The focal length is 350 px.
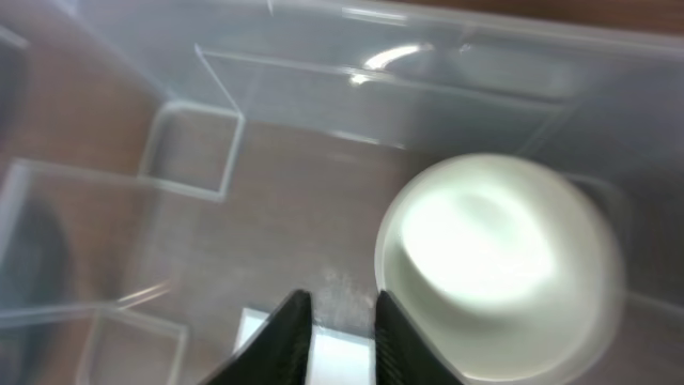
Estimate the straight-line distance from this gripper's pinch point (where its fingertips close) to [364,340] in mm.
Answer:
162

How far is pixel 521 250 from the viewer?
20.6 centimetres

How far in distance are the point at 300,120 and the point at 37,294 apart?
254 millimetres

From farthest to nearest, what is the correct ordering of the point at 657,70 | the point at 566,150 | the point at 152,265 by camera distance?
1. the point at 152,265
2. the point at 566,150
3. the point at 657,70

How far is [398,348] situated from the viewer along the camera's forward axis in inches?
2.59

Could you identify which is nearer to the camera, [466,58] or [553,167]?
[466,58]

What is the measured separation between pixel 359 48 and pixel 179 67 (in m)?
0.132

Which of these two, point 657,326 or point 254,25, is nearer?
point 254,25

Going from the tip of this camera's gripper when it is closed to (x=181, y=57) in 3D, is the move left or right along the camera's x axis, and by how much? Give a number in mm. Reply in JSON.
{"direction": "left", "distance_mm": 95}

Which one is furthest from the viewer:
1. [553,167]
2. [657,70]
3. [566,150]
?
[553,167]

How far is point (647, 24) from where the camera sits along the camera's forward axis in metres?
0.251

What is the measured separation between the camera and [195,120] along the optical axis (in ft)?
0.928

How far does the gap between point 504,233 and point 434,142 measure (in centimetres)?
7.5

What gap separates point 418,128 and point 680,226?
0.185m

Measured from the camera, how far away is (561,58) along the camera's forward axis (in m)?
0.135

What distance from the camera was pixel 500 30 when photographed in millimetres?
129

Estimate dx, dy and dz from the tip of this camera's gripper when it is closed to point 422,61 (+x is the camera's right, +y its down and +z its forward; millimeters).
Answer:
(39, -94, 64)

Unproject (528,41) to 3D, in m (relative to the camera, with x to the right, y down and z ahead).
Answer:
(0.072, -0.057, 0.131)

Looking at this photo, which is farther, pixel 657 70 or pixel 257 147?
pixel 257 147

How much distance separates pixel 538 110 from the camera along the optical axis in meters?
0.176

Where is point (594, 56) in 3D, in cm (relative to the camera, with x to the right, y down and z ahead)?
(9.7, -5.1, 13.0)

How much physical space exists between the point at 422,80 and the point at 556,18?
168 mm

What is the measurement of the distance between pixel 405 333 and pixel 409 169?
0.634 feet

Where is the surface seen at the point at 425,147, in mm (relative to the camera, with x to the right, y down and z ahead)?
(62, -31, 248)

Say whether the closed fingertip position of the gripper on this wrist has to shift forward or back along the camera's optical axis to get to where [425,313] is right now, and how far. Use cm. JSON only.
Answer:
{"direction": "forward", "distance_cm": 10.5}

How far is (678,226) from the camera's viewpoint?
0.748 feet

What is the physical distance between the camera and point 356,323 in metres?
0.244
